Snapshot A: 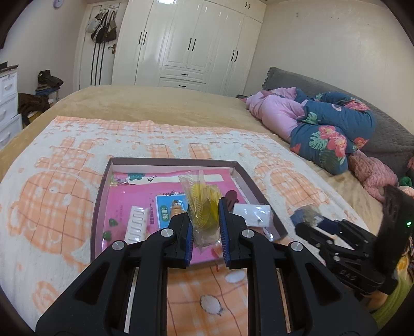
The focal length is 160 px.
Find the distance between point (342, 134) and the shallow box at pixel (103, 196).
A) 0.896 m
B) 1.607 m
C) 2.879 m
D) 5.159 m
A)
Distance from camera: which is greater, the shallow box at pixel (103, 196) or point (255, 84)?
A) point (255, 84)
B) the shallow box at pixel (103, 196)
A)
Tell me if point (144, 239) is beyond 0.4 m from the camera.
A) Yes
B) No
B)
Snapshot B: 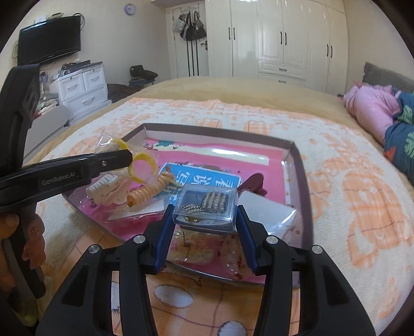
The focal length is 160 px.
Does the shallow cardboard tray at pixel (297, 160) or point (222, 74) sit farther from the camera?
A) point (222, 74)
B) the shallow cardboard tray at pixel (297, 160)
A)
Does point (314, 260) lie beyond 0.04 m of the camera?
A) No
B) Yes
B)
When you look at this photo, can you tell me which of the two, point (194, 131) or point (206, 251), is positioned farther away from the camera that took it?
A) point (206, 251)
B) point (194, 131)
B)
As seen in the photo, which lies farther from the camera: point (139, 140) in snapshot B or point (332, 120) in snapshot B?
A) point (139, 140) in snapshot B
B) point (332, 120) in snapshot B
B)
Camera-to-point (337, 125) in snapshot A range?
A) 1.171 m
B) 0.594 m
B)
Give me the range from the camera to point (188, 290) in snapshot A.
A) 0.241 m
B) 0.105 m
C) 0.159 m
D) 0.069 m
C)
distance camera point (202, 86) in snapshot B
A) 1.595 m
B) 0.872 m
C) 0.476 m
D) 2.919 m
B)
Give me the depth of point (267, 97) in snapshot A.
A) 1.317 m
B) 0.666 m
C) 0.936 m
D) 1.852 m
C)
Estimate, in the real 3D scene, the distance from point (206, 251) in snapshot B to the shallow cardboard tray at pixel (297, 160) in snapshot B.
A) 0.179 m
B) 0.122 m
A)
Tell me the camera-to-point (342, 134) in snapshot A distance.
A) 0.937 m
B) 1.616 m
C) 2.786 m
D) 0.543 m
D)
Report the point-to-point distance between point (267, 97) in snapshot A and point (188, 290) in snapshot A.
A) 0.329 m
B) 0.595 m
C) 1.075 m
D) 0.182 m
C)
